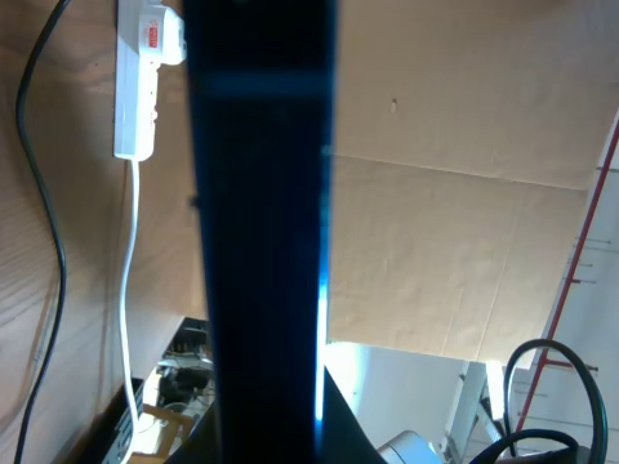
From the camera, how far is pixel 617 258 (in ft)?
11.575

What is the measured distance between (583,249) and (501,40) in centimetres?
333.4

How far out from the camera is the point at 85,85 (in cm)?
35.4

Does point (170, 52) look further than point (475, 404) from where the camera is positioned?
No

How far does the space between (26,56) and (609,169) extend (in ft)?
13.025

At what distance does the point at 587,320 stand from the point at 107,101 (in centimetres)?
426.3

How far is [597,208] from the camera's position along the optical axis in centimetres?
342.4

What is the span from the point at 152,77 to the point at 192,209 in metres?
0.442

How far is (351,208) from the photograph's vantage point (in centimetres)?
90.1

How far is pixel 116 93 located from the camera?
40.8cm

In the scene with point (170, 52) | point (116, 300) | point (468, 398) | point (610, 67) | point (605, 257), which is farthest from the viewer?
point (468, 398)

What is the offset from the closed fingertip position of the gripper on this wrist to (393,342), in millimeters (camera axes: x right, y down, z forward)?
(202, 224, 895)

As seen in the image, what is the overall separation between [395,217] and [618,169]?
3.302m

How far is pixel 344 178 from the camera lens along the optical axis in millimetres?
884

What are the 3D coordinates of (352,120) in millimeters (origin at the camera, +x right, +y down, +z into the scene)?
(86, -225, 850)

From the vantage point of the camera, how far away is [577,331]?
146.19 inches

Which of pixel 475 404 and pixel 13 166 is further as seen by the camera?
pixel 475 404

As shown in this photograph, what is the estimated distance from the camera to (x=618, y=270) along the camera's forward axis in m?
3.553

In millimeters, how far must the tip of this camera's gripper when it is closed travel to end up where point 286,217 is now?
57

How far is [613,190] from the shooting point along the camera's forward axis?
133.21 inches

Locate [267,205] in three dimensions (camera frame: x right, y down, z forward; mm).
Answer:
(-5, -3, 50)

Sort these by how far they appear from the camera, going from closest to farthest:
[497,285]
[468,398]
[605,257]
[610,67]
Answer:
[610,67]
[497,285]
[605,257]
[468,398]

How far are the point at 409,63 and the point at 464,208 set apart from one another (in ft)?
1.036

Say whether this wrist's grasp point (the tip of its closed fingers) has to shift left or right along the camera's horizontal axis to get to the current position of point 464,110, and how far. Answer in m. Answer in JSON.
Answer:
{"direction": "right", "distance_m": 0.311}

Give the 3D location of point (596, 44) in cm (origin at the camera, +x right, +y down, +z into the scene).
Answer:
(52.9, -34.7, 79.7)

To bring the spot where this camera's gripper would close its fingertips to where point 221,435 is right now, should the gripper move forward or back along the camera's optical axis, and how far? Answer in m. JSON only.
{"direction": "back", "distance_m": 0.036}

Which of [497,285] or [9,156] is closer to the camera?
[9,156]
